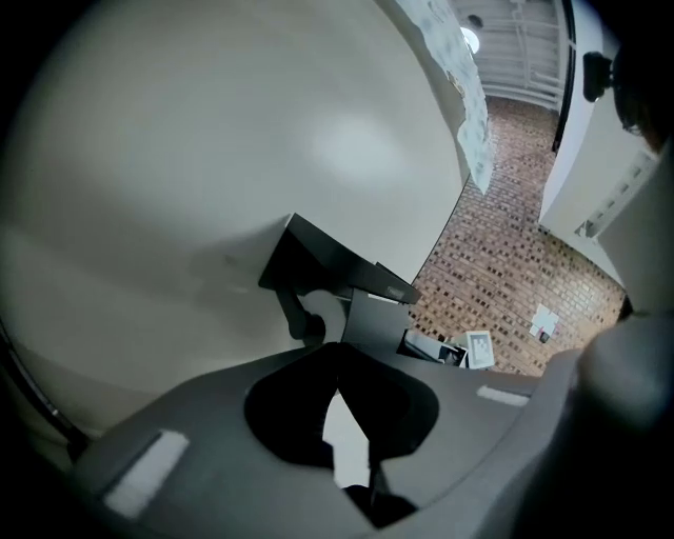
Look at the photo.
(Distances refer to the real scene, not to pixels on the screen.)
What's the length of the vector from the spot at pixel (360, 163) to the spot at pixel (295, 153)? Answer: The distance of the spot at pixel (360, 163) from the spot at pixel (295, 153) is about 85 millimetres.
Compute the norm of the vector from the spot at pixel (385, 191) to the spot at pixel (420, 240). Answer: The 3D distance between the spot at pixel (385, 191) and the spot at pixel (420, 240) comes to 193 millimetres.
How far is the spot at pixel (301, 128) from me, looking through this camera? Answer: From the lens, the spot at pixel (301, 128) is about 123 millimetres away.
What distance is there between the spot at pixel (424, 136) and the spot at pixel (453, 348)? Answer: Going straight from the spot at pixel (424, 136) to the spot at pixel (453, 348) covers 365 millimetres.
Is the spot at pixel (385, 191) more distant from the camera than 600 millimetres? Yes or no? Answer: No.
